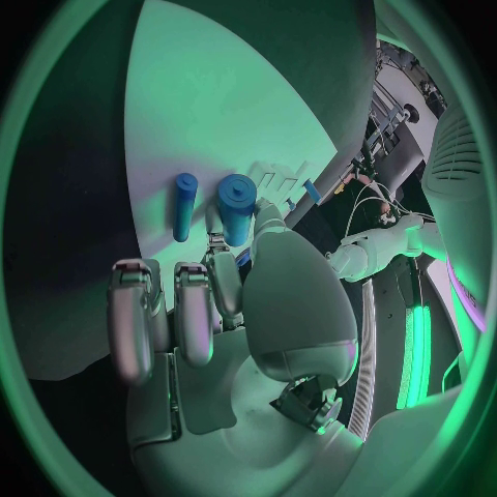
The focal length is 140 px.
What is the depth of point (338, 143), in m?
0.233
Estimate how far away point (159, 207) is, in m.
0.088
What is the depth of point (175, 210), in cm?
8.9
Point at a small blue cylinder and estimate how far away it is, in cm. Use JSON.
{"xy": [186, 183], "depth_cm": 7.8}
